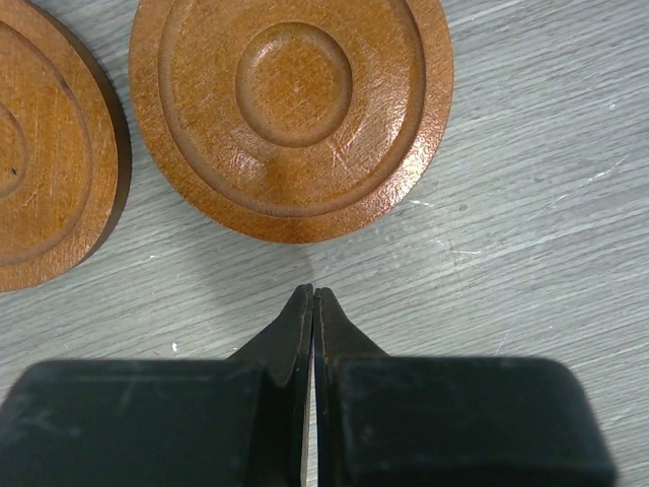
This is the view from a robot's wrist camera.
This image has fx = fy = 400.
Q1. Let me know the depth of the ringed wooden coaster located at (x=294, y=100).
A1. 14.0 centimeters

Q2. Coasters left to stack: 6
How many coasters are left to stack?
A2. 6 coasters

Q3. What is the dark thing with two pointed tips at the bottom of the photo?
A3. The gripper's jaws

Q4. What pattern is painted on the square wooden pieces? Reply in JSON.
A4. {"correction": "The wooden pieces are round, not square, and they have no painted pattern, only circular grooves."}

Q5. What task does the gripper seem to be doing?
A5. Perhaps handling round wooden pieces

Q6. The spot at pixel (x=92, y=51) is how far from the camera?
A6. 13.9 centimeters

